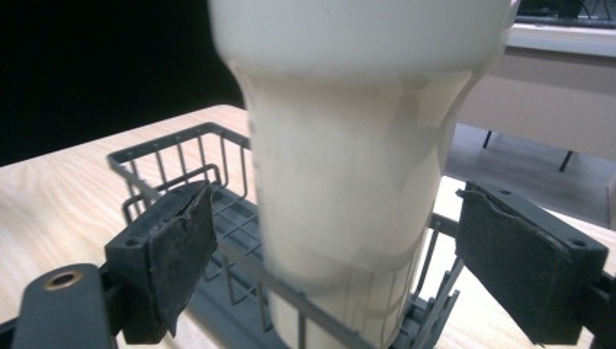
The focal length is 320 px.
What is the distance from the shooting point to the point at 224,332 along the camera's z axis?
0.204 metres

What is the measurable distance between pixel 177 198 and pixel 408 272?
9.9cm

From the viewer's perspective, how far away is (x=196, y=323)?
0.740 feet

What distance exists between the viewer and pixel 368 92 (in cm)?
8.4

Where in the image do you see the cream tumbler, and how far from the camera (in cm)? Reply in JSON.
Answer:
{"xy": [349, 153], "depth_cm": 9.7}

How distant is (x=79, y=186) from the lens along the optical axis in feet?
1.230

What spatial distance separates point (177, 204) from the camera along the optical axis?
0.268 ft

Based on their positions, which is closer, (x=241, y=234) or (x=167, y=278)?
(x=167, y=278)

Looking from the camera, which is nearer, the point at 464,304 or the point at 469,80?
the point at 469,80

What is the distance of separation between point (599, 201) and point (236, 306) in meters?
2.000

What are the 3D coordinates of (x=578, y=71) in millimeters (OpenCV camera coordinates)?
(1011, -381, 1168)

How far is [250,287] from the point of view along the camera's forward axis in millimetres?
225

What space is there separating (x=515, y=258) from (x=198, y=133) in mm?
253

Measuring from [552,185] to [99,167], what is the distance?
2.010 meters

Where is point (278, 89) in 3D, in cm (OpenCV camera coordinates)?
(-0.9, -2.5, 9.2)

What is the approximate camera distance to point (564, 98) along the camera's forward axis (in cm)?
122.5

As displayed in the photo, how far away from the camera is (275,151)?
108 mm

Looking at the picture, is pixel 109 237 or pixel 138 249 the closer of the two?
pixel 138 249
